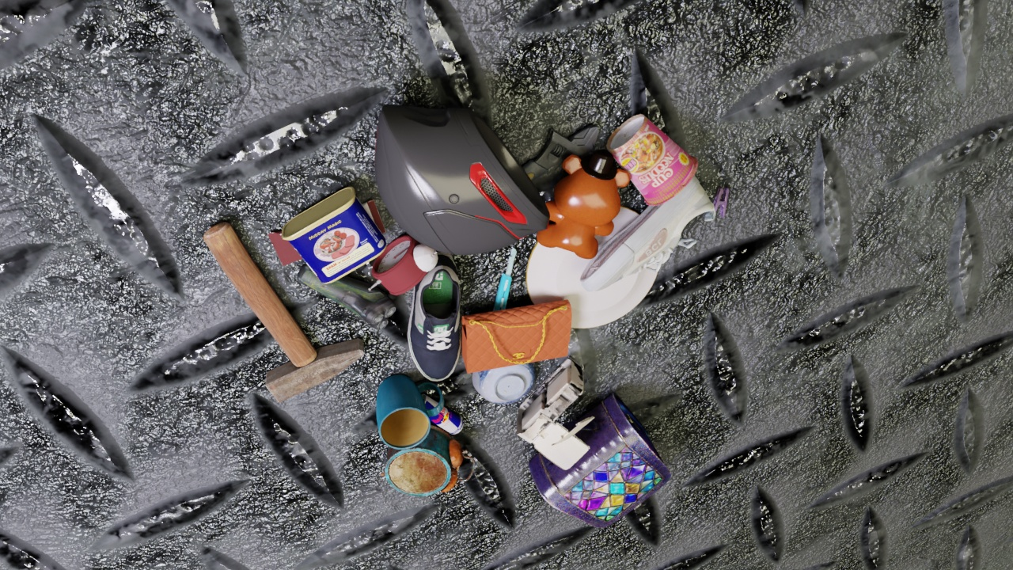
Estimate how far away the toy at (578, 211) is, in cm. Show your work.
Edges: (604, 150), (568, 251)
True span parallel to the image plane ≈ 15.9 cm
Apparent span = √((604 - 568)² + (251 - 150)²) = 107 px
Focal length ≈ 730 px
Depth = focal length × true span / apparent span = 730 × 15.9 / 107 = 108.5 cm
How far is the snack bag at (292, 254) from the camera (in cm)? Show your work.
Edges: (274, 250), (380, 215)
True span parallel to the image plane ≈ 16.2 cm
Apparent span = √((380 - 274)² + (250 - 215)²) = 112 px
Depth = focal length × true span / apparent span = 730 × 16.2 / 112 = 105.6 cm
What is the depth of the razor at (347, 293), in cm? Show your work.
Edges: (304, 266), (390, 318)
True span parallel to the image plane ≈ 14.9 cm
Apparent span = √((390 - 304)² + (318 - 266)²) = 100 px
Depth = focal length × true span / apparent span = 730 × 14.9 / 100 = 108.8 cm
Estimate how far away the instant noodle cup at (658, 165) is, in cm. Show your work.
Edges: (622, 124), (680, 191)
True span parallel to the image plane ≈ 13.0 cm
Apparent span = √((680 - 622)² + (191 - 124)²) = 89 px
Depth = focal length × true span / apparent span = 730 × 13.0 / 89 = 106.6 cm
